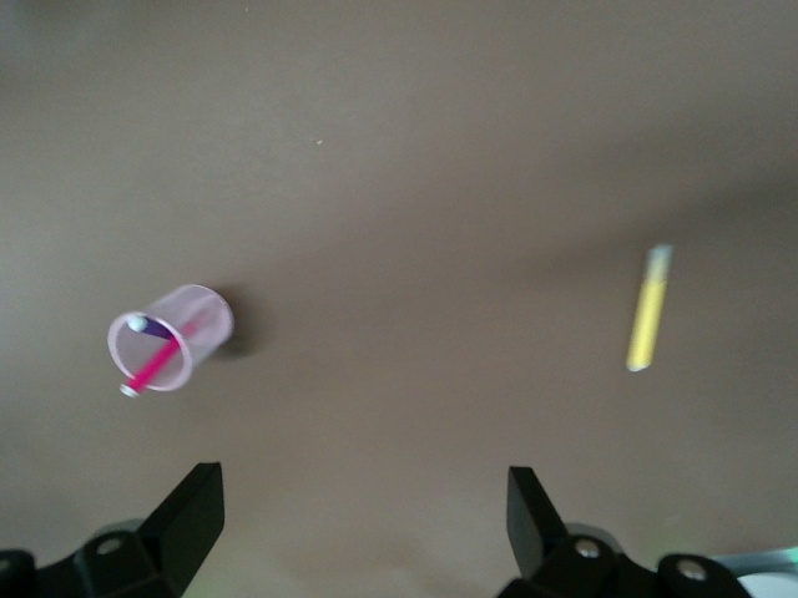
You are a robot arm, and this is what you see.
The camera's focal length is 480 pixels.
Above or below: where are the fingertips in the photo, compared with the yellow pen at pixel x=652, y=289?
below
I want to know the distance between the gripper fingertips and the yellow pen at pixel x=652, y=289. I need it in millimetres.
414 millimetres
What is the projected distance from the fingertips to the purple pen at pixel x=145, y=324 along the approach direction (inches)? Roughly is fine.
13 inches
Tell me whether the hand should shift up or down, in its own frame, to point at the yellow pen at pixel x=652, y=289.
up
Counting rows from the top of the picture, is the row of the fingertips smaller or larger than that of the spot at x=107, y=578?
smaller
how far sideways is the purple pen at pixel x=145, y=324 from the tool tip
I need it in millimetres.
left: 250 millimetres
